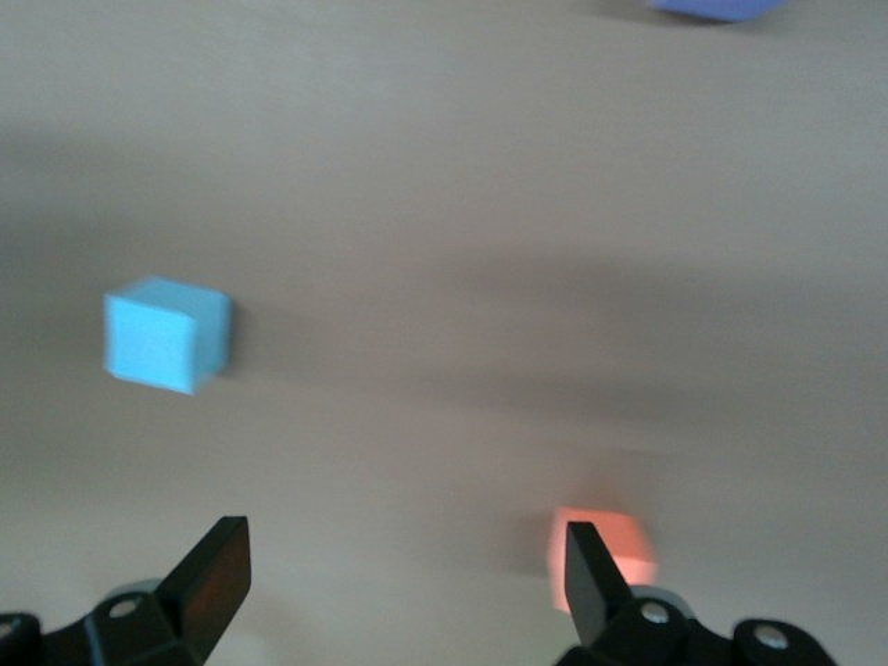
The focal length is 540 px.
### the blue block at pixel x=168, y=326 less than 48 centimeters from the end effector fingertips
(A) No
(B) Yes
(B) Yes

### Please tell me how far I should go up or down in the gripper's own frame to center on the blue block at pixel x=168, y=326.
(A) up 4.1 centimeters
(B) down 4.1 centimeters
(A) up 4.1 centimeters

